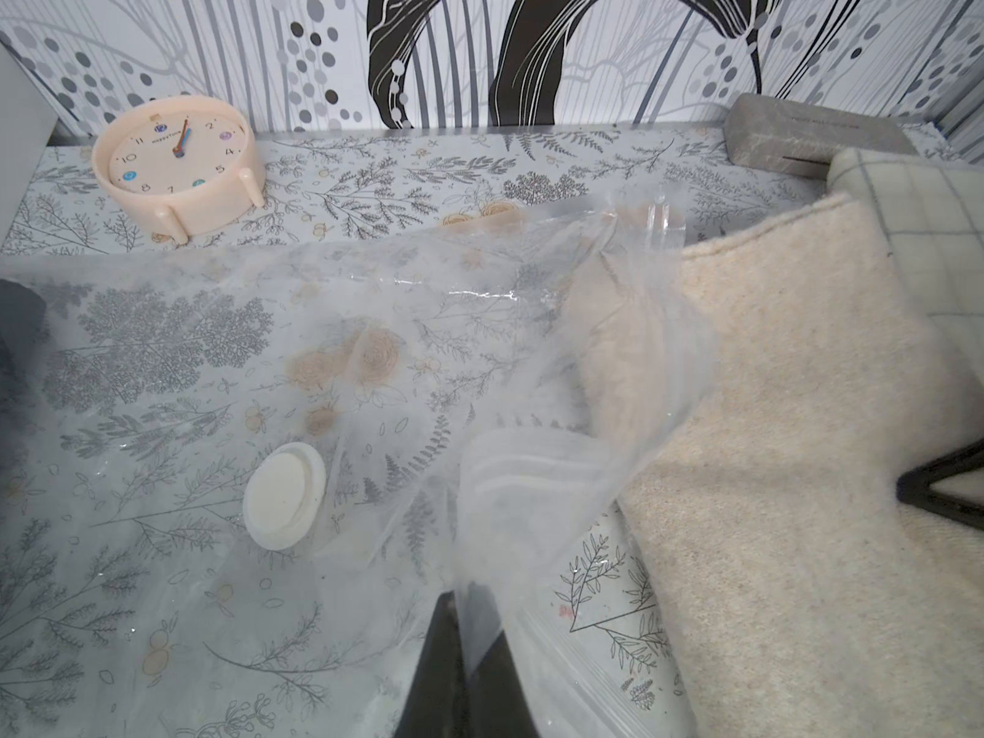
Width-wise, the round white valve disc seen at (284, 497) comes in at 50 mm.
Of the round white valve disc seen at (284, 497) and the checked cloth seen at (947, 242), the one nearer the lens is the round white valve disc.
The vacuum bag seen at (500, 306) is at a depth of 334 mm.
